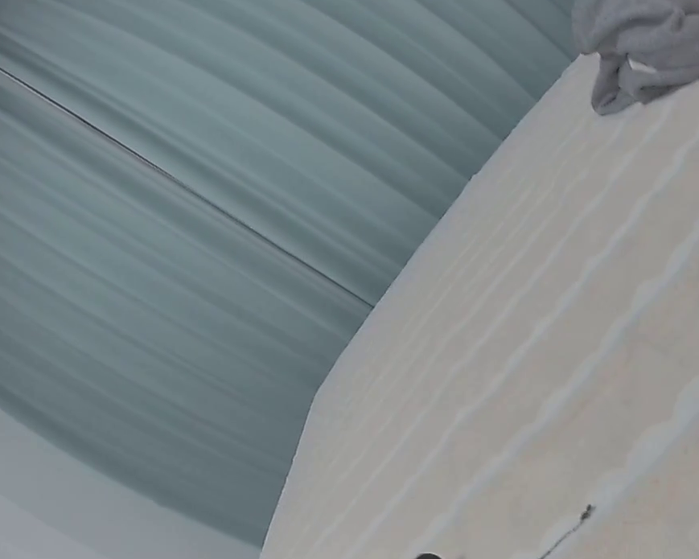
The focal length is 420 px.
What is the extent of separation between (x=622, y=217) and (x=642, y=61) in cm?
20.6

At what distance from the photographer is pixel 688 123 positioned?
0.853ft

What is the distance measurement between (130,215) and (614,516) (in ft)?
6.303

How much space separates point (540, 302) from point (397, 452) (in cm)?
20.0

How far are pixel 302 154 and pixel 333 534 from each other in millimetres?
1389

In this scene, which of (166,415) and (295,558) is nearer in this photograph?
(295,558)

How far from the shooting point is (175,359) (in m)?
1.860

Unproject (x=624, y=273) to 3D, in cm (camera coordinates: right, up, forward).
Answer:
(16.1, 1.2, 21.8)

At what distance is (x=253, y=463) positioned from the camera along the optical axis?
1.966 metres

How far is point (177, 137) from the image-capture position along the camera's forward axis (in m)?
1.635

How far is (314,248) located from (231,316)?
0.448 meters

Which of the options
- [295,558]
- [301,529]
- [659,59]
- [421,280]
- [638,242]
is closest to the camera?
[638,242]

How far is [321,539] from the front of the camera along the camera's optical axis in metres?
0.443

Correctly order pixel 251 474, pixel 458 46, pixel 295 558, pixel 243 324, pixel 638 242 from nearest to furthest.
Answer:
pixel 638 242
pixel 295 558
pixel 458 46
pixel 243 324
pixel 251 474

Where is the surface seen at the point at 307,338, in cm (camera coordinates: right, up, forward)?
(-17.3, -23.2, 175.5)

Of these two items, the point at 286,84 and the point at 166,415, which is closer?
the point at 286,84

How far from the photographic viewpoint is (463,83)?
1.447 meters

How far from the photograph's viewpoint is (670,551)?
0.286 feet

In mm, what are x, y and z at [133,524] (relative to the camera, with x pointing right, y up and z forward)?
(-1245, -1172, 1971)

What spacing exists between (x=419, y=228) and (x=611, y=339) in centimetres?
141.7

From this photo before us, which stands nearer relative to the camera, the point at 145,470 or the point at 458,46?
the point at 458,46

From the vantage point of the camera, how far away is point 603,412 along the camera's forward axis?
163 millimetres

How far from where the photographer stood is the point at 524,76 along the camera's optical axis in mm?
1404
